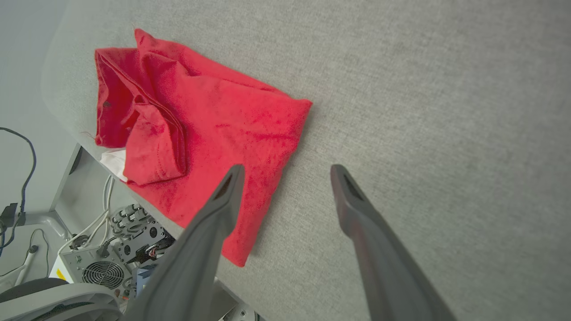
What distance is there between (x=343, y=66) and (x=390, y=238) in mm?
146

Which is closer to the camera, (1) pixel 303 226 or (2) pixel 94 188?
(1) pixel 303 226

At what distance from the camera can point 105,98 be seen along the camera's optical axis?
8.61 inches

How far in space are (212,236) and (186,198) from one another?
138 millimetres

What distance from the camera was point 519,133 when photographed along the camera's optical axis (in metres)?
0.132

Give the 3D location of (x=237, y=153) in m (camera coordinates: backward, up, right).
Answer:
(-0.180, 0.003, -0.038)

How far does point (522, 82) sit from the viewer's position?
13.4cm

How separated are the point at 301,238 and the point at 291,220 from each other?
0.017 metres

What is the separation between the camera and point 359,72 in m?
0.171

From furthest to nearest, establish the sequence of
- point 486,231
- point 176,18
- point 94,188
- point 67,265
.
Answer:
point 94,188, point 67,265, point 176,18, point 486,231

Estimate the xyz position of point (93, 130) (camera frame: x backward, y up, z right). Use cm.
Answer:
(-31.1, 3.8, -27.9)

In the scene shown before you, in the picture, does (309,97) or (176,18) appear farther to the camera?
(176,18)

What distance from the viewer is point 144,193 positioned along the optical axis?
206 millimetres

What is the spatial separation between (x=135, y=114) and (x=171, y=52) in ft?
0.252

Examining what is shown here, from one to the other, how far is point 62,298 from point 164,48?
0.308 m

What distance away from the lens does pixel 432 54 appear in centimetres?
15.5

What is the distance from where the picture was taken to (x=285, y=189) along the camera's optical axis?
0.187 metres

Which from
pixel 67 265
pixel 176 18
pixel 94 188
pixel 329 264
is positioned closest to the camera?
pixel 329 264

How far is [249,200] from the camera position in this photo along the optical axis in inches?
6.99

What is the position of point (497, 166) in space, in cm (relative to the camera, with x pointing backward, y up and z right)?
(-13.4, -0.6, 13.5)

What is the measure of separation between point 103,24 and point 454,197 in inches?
19.18

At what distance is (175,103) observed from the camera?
209 mm

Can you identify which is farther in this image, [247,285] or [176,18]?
[176,18]
